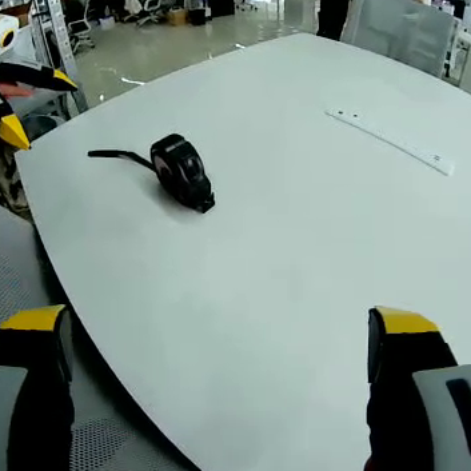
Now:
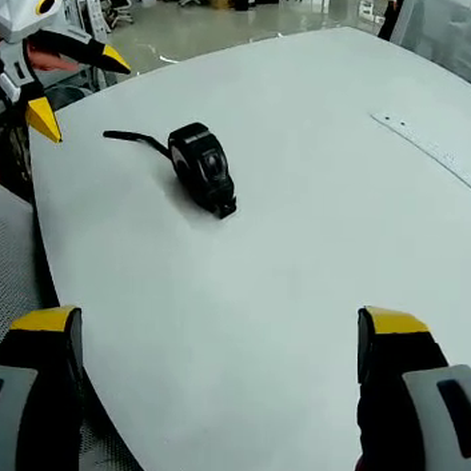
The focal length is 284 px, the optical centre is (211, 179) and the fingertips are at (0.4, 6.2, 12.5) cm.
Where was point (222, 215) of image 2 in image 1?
[204, 210]
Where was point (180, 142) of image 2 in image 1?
[162, 151]
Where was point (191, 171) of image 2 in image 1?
[173, 175]
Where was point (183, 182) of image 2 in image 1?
[166, 187]
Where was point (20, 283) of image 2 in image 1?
[32, 293]
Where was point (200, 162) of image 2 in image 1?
[181, 165]
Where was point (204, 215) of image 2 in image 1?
[188, 213]
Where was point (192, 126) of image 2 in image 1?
[170, 137]
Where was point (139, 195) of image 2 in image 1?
[127, 204]
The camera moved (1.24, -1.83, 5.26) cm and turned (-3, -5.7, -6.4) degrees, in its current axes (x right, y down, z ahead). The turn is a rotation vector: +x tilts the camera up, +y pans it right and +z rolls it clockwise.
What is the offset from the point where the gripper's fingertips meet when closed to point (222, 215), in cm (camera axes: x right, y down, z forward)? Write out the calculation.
Match in image 1: (204, 210)
Lens distortion: small
Corrected for the turn = (204, 210) rotated by (3, 5.7, 6.4) degrees = (230, 196)
Parallax in y = 196 - 215 = -19 px
Pixels from centre = 196 - 179 = 17 px
Depth = (focal length * move down - pixels from centre * move ahead) / parallax = (284 * (-1.83) - 17 * 5.26) / (-19) = (-519.72 - 89.42) / (-19) = -609.14 / (-19) = 32.1 cm
Right of the camera = (x - centre x) * depth / focal length = (222 - 211) * 32.1 / 284 = 1.2 cm
Down from the camera = (y - centre y) * depth / focal length = (215 - 179) * 32.1 / 284 = 4.1 cm
Offset = (right, down, depth) - fingertips = (1.2, 4.1, 32.1) - (0.4, 6.2, 12.5) = (0.8, -2.1, 19.6) cm
If I closed now, would that point be between the fingertips? no
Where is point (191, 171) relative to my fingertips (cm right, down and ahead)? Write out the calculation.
Match in image 1: (173, 175)
Lens distortion: small
Corrected for the turn = (173, 175) rotated by (3, 5.7, 6.4) degrees = (203, 158)
Parallax in y = 158 - 171 = -13 px
Pixels from centre = 158 - 179 = -21 px
Depth = (focal length * move down - pixels from centre * move ahead) / parallax = (284 * (-1.83) - (-21) * 5.26) / (-13) = (-519.72 - (-110.46)) / (-13) = -409.26 / (-13) = 31.5 cm
Right of the camera = (x - centre x) * depth / focal length = (191 - 211) * 31.5 / 284 = -2.2 cm
Down from the camera = (y - centre y) * depth / focal length = (171 - 179) * 31.5 / 284 = -0.9 cm
Offset = (right, down, depth) - fingertips = (-2.2, -0.9, 31.5) - (0.4, 6.2, 12.5) = (-2.6, -7.1, 19.0) cm
If I closed now, would that point be between the fingertips? no
